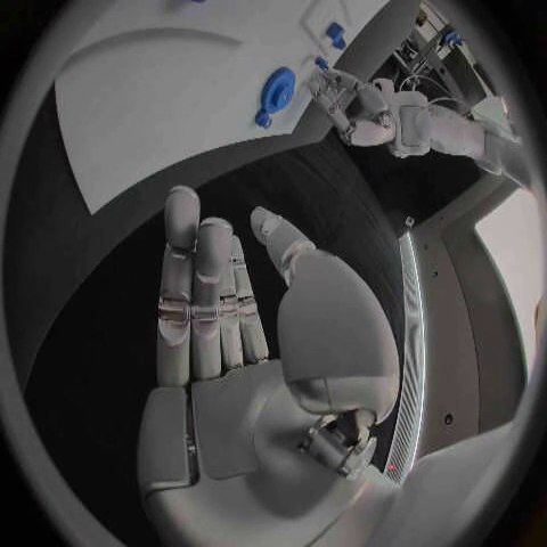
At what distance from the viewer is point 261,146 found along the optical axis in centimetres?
29.0

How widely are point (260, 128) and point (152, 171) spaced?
181 millimetres

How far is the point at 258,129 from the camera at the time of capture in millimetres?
213

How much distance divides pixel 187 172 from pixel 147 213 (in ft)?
0.231

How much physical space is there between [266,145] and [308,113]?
5.84 inches

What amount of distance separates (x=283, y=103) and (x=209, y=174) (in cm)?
14.6

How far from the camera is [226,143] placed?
0.184m

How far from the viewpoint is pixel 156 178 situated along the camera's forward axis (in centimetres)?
14.0

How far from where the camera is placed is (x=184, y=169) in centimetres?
16.9

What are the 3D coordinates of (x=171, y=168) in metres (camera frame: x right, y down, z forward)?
(-0.119, -0.102, 0.149)

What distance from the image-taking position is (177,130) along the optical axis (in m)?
0.110

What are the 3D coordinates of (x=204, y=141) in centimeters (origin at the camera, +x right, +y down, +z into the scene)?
(-7.8, -12.7, 15.2)

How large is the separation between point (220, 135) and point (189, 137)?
0.160 ft

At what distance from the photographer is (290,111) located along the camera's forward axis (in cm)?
23.4

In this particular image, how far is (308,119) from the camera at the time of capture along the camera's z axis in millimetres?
336

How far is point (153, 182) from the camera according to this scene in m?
0.139

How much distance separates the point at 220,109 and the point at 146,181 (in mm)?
105

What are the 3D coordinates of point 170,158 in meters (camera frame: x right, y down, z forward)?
(-0.107, -0.099, 0.129)
